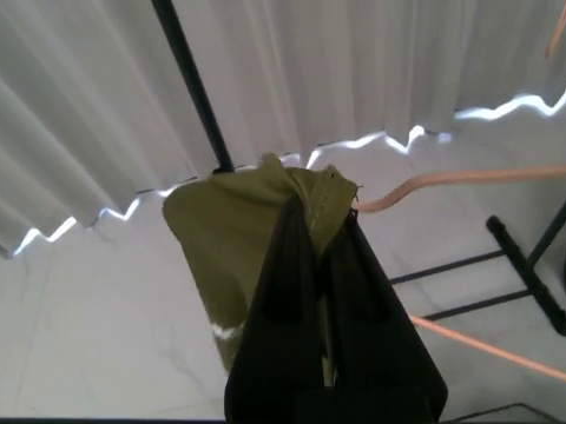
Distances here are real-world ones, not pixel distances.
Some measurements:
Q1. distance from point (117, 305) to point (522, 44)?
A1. 1.72 m

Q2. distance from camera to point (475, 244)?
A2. 1.27 m

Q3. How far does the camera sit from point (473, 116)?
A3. 1.58 m

